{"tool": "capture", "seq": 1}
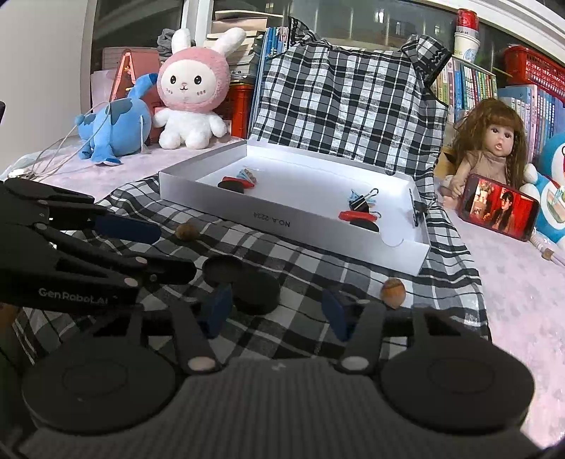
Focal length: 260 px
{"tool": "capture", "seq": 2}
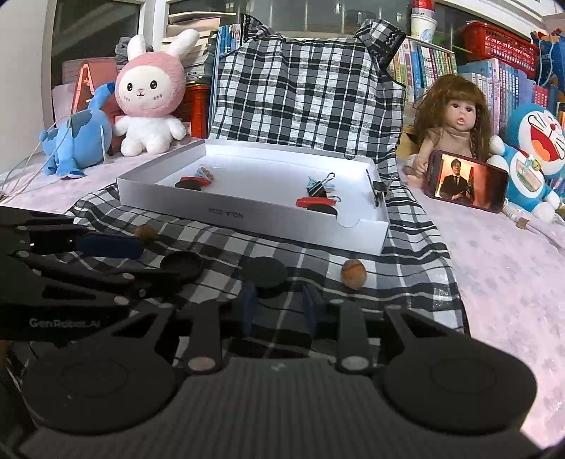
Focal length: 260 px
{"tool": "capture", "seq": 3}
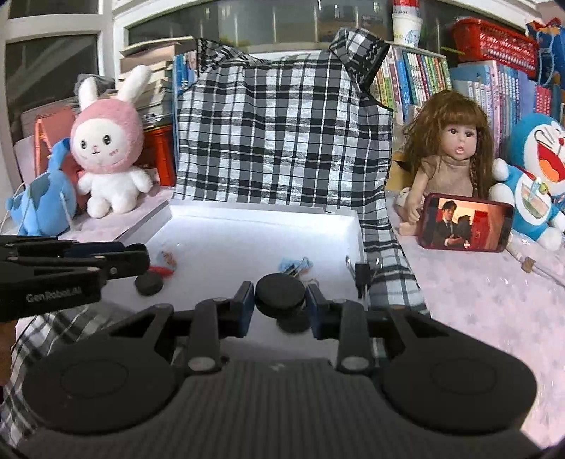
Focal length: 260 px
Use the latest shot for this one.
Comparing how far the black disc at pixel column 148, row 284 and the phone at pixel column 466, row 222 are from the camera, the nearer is the black disc.
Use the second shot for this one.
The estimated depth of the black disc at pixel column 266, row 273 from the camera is 18.1 cm.
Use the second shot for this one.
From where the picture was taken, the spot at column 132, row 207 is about 28.1 cm away.
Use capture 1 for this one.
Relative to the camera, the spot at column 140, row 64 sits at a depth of 48.2 cm.
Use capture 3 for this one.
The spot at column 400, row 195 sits 41.5 cm from the camera.
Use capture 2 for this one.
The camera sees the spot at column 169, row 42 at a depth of 52.9 cm.
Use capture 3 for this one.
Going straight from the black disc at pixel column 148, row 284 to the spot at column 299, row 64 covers 43.0 cm.
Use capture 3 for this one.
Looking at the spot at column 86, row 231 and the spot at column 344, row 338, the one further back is the spot at column 86, row 231.
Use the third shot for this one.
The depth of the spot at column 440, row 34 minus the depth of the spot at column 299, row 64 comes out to 8.5 cm.
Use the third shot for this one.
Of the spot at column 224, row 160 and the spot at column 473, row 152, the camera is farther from the spot at column 224, row 160.
